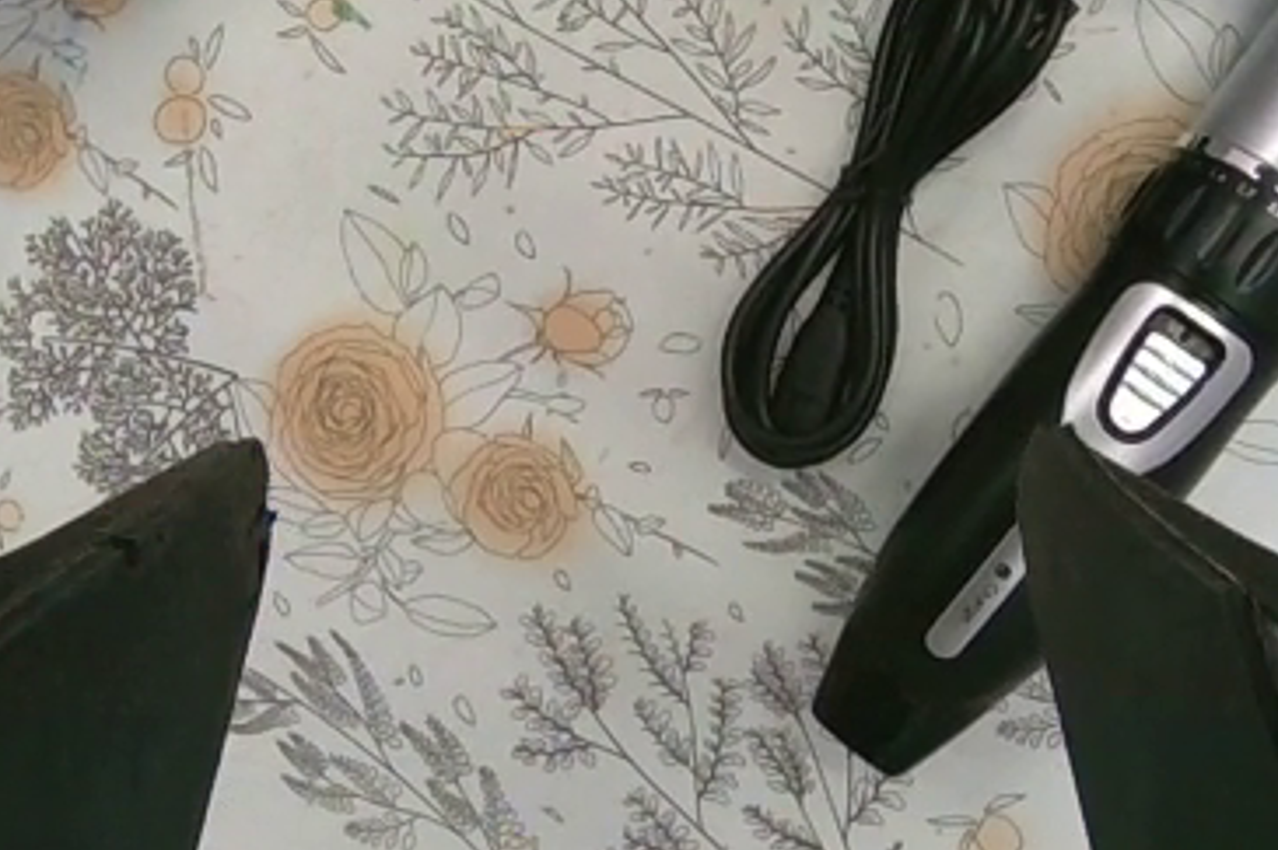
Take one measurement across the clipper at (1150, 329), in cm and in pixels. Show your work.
True span ≈ 3.5 cm
Opposite edges: (1089, 280), (1253, 411)
Span in pixels = sqrt((1253 - 1089)^2 + (411 - 280)^2) = 210 px
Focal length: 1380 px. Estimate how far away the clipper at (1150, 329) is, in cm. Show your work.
Depth = focal length * true span / span in pixels = 1380 * 3.5 / 210 = 23.0 cm
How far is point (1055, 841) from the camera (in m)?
0.274
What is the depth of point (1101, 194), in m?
0.271
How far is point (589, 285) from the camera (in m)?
0.292
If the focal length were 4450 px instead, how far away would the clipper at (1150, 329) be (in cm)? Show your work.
Depth = focal length * true span / span in pixels = 4450 * 3.5 / 210 = 74.2 cm
